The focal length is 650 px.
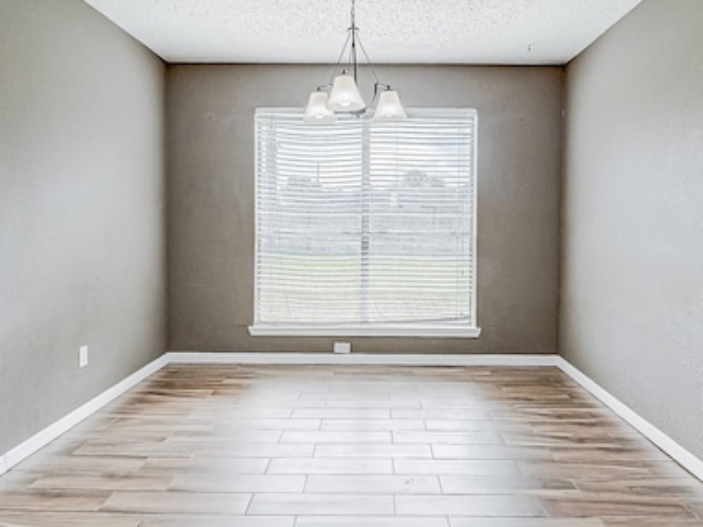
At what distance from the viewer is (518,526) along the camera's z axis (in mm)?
2677

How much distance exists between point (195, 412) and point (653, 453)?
107 inches

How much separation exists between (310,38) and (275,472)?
3031 millimetres

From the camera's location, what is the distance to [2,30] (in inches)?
125

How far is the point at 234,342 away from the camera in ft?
18.7

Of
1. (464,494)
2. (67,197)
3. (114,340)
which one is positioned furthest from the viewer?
(114,340)

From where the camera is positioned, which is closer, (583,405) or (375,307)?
(583,405)

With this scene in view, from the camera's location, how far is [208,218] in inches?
222

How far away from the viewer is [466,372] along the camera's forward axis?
539 centimetres

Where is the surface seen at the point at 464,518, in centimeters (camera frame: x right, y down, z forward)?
(47, 106, 275)

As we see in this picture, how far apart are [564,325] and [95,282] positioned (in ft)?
12.0

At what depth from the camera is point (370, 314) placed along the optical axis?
5713mm

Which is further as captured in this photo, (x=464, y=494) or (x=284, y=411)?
(x=284, y=411)

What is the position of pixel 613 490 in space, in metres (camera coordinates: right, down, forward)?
(1.21, 1.04, 3.02)

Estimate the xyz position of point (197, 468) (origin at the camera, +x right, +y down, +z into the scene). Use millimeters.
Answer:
(-764, 1015, 3304)

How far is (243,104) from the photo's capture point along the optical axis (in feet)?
18.2

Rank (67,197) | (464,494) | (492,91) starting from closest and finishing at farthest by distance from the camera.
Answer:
(464,494) < (67,197) < (492,91)

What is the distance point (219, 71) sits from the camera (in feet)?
18.2

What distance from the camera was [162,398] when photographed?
4.59 m

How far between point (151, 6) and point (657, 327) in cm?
361

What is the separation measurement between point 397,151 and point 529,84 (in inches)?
49.8

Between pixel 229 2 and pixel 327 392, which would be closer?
pixel 229 2

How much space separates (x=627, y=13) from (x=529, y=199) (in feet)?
6.07
